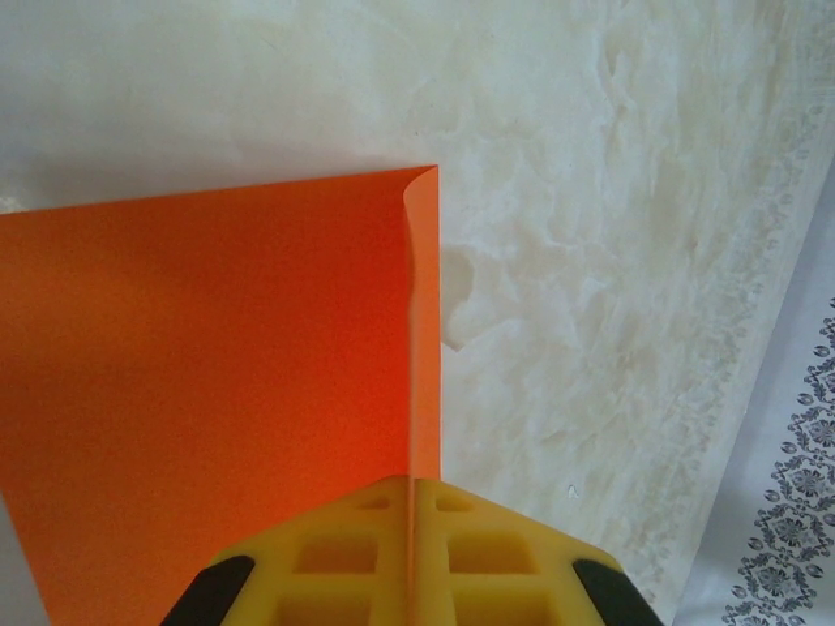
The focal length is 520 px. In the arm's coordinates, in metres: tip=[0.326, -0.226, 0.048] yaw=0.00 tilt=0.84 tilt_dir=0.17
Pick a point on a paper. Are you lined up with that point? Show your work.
Paper: at (222, 391)
Spot straight below the gripper: (309, 440)
Error right in the picture: about -0.018 m
Error up in the picture: about 0.018 m
Picture right, in the arm's axes = (cos(yaw), sin(yaw)) = (cos(0.00), sin(0.00)) = (1.000, 0.000)
Picture up, in the arm's axes = (-sin(yaw), cos(yaw)) = (0.000, 1.000)
Move = error right * picture right + error up * picture up = -0.018 * (1.000, 0.000) + 0.018 * (0.000, 1.000) = (-0.018, 0.018) m
Target = tip + move = (0.326, -0.226) + (-0.018, 0.018) = (0.308, -0.208) m
Distance to move = sqrt((-0.018)^2 + 0.018^2) = 0.025 m
Lined up (within 0.02 m)? 0.025 >= 0.02, so no
